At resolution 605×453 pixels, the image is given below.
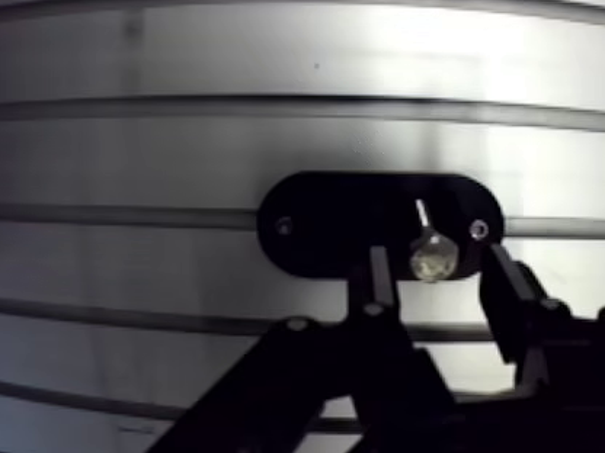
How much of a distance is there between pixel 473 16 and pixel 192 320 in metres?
0.188

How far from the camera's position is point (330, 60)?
0.228m

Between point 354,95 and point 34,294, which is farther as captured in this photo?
point 34,294

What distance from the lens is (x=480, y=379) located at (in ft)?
0.816

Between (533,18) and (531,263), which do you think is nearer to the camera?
(533,18)

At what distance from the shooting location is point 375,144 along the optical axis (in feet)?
0.767

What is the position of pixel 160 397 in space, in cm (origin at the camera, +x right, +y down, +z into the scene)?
(-7.1, 8.5, 26.3)

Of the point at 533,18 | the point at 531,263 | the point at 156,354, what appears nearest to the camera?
the point at 533,18

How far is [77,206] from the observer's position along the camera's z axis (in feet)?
0.836

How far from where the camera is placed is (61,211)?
0.841 feet

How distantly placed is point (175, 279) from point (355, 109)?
111mm

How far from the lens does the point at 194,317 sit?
0.258 meters

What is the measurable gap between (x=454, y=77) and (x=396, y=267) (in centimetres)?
8.4

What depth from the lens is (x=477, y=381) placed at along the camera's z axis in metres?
0.249

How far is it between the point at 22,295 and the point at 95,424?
7.8 cm

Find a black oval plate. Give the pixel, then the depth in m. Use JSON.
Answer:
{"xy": [322, 227], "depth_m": 0.232}

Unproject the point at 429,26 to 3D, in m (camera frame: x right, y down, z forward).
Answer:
(0.053, -0.085, 0.222)

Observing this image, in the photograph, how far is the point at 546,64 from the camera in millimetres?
220
